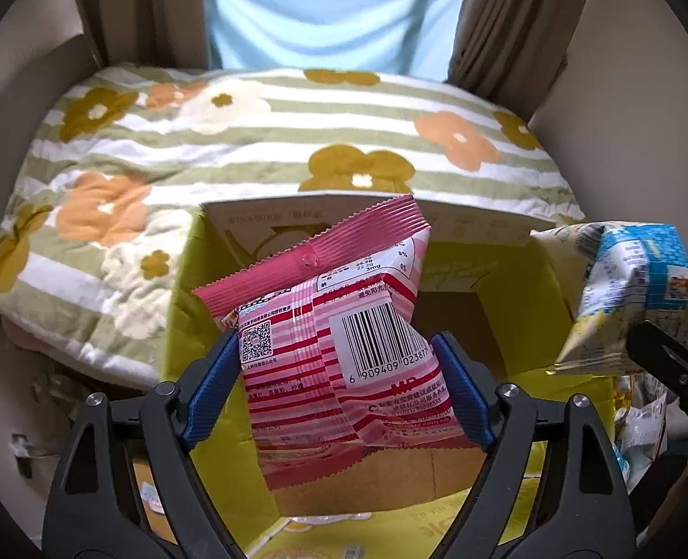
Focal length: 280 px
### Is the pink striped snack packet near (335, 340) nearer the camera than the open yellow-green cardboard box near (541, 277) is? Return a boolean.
true

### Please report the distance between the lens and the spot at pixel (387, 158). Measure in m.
0.643 metres from the camera.

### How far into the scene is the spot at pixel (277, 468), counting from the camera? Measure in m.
Its depth is about 0.098 metres.

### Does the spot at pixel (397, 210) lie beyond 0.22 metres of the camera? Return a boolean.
false

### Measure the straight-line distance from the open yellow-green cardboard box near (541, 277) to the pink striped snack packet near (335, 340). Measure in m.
The distance is about 0.232 metres.

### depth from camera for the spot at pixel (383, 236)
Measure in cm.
Its depth is about 11.2 centimetres.

